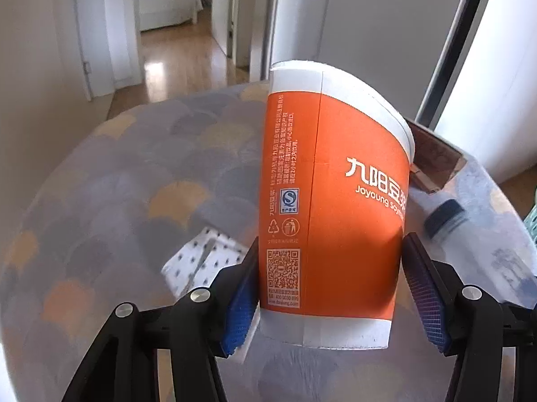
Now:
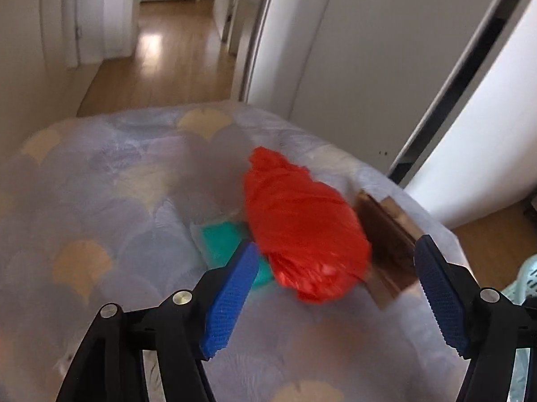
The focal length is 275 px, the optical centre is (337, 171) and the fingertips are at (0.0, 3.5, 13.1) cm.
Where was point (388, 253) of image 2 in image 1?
[427, 160]
